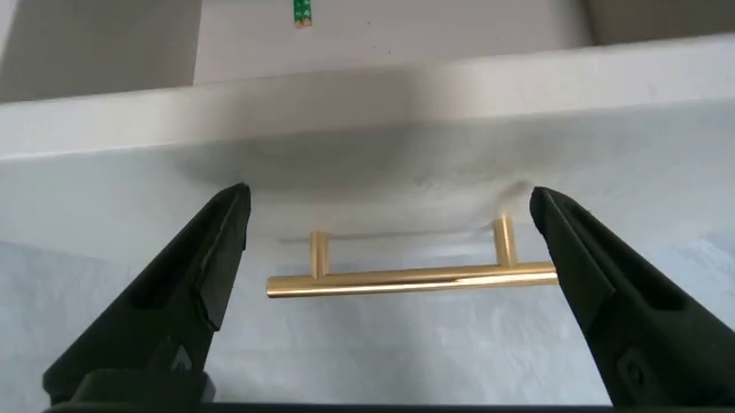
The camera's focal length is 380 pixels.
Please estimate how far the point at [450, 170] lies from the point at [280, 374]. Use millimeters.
approximately 195 mm
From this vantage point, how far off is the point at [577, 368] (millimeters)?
approximately 239 mm
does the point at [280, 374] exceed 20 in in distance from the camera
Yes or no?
no
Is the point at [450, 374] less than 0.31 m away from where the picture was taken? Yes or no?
yes
